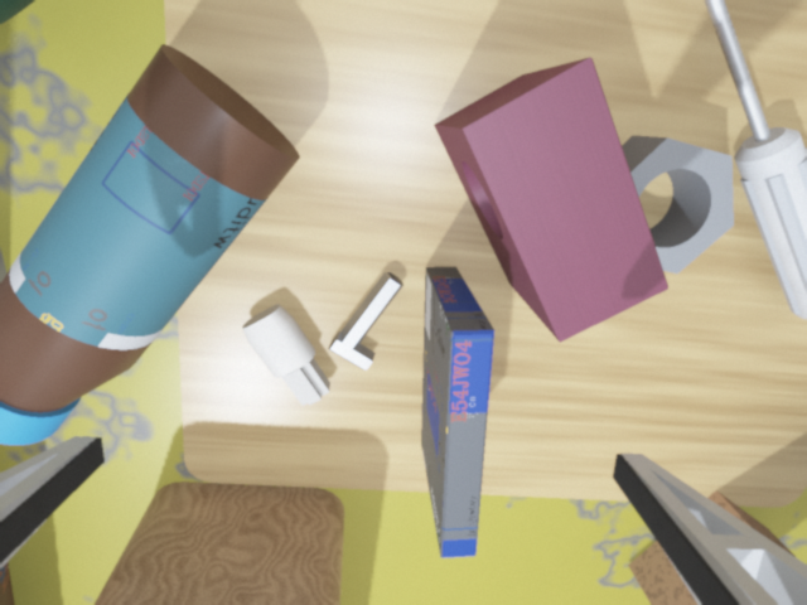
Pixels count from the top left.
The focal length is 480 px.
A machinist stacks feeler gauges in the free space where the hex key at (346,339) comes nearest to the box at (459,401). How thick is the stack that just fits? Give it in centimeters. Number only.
0.8
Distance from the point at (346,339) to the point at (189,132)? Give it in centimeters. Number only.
8.6
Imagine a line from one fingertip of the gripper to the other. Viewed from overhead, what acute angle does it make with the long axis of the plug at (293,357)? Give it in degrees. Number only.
60
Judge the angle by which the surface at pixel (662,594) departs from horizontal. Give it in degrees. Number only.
90
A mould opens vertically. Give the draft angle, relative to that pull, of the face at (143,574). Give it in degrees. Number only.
0
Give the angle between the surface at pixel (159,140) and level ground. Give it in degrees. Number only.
12
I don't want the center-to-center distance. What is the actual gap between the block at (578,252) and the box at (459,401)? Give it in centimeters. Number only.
1.4
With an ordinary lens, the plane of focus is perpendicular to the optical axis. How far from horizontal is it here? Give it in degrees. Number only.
22
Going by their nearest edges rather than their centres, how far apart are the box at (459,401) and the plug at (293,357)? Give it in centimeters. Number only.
3.6
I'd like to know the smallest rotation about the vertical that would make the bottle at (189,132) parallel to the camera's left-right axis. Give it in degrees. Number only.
48
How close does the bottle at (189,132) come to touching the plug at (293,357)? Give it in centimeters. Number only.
2.1
